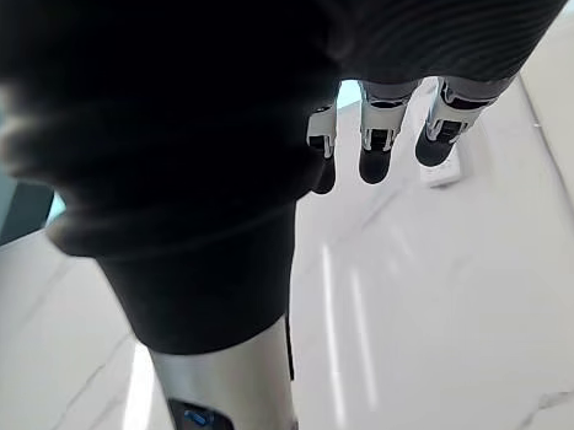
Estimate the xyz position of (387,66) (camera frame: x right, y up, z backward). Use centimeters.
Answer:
(2.4, 3.5, -9.3)

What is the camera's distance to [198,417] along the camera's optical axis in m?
0.06

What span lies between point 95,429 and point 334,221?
2.196ft

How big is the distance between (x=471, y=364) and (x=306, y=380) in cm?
28.5

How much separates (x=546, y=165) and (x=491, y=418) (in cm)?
39.9

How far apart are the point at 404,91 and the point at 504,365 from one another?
0.60 metres

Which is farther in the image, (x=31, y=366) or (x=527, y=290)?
(x=31, y=366)

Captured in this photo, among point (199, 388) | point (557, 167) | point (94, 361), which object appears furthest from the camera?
point (94, 361)

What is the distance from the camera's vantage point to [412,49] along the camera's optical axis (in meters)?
0.09

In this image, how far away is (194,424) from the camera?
0.207 ft

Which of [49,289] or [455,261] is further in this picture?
[49,289]

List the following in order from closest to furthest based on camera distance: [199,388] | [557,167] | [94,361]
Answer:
[199,388], [557,167], [94,361]

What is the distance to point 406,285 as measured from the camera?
2.225 ft

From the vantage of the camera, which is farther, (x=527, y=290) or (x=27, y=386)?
(x=27, y=386)

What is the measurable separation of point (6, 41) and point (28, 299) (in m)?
1.14

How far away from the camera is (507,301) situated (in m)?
0.60

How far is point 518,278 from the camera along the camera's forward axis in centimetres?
61.0

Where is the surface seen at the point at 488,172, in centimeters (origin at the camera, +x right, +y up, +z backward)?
(36.6, 7.5, -69.9)

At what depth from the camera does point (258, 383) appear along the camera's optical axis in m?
0.07

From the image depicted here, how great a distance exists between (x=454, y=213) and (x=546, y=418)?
349 mm

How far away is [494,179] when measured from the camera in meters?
0.68

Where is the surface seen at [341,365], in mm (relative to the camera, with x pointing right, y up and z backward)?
(101, -279, -668)

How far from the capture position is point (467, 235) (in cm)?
67.0
